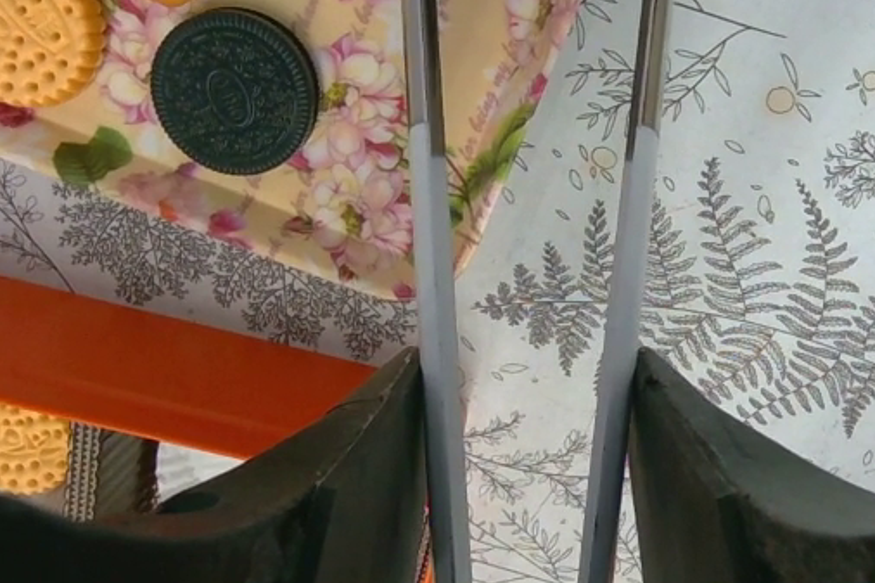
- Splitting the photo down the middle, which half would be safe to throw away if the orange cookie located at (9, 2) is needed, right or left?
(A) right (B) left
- (A) right
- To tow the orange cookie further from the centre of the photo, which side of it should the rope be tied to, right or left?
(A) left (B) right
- (A) left
